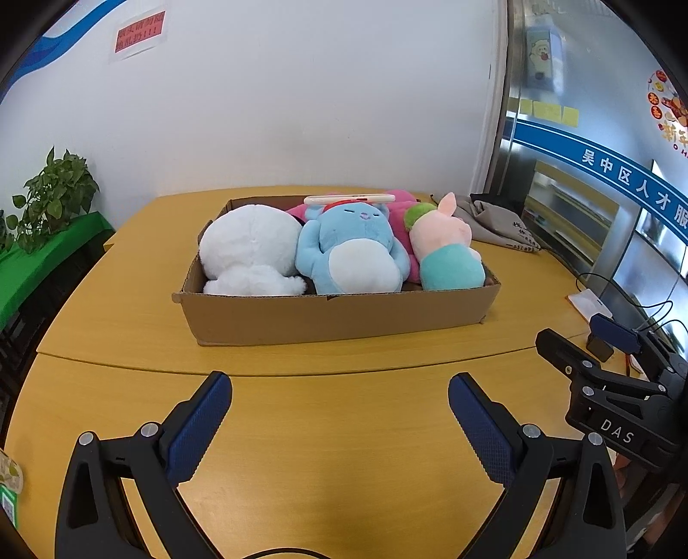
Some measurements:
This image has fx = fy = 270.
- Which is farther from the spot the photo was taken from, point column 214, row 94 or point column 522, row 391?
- point column 214, row 94
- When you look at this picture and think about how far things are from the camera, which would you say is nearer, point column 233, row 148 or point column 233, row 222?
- point column 233, row 222
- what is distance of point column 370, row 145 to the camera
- approximately 0.85 meters
